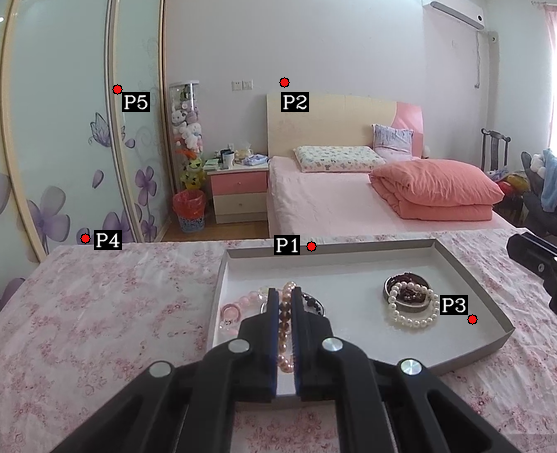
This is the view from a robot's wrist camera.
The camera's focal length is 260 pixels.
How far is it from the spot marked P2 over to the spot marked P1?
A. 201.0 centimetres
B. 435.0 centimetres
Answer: A. 201.0 centimetres
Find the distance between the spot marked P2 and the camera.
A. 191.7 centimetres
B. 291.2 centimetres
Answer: A. 191.7 centimetres
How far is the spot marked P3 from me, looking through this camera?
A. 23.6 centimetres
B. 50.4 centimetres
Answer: A. 23.6 centimetres
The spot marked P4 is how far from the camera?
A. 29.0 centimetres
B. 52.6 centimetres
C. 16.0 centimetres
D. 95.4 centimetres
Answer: D. 95.4 centimetres
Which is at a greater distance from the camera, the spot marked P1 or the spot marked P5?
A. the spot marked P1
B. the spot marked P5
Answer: B. the spot marked P5
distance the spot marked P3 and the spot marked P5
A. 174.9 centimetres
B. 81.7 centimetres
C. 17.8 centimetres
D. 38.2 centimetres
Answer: A. 174.9 centimetres
